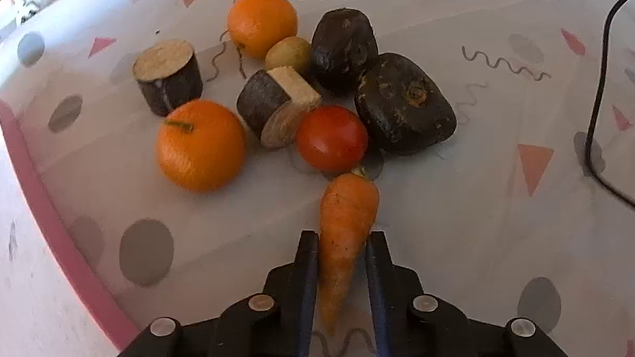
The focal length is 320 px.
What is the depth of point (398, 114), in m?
0.133
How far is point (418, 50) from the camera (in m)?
0.192
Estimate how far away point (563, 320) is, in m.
0.111
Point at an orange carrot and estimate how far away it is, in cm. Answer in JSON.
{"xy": [350, 198], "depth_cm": 11.8}
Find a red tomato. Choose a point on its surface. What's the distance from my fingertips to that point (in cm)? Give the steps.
Where the fingertips would meet: pixel (340, 240), depth ≈ 13.1 cm
Red tomato: pixel (332, 139), depth ≈ 13.0 cm
Forward = object depth − fingertip depth = 13.0 − 13.1 = -0.1 cm
Right of the fingertips ≈ -0.3 cm
Down from the fingertips ≈ -4.1 cm
Total distance = √(forward² + right² + down²) = √((-0.1)² + (-0.3)² + (-4.1)²) = 4.1 cm
